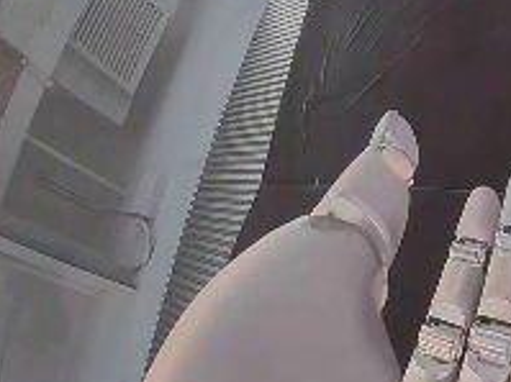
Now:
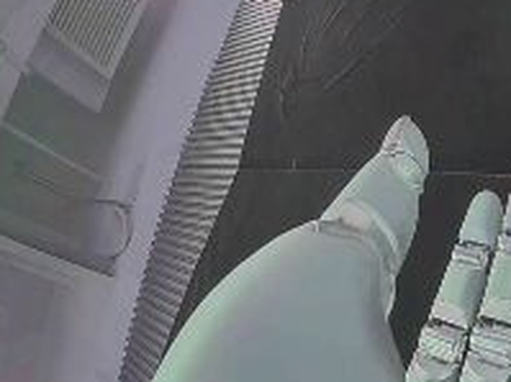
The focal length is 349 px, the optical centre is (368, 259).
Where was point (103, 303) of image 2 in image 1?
[126, 314]
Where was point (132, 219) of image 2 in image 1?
[155, 231]
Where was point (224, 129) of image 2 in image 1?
[247, 144]
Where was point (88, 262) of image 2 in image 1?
[110, 273]
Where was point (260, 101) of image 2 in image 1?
[283, 117]
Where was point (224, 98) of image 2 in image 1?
[247, 113]
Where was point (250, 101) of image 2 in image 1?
[273, 116]
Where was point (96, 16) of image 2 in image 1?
[118, 31]
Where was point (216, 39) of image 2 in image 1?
[238, 55]
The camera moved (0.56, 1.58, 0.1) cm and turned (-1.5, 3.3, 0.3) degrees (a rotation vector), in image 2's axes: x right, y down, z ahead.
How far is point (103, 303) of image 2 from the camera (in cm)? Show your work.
In image 1: (126, 314)
Lens distortion: too large to triangulate
Depth ≈ 145.9 cm
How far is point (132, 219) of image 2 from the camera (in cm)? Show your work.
In image 1: (155, 231)
Lens distortion: too large to triangulate
Depth ≈ 150.6 cm
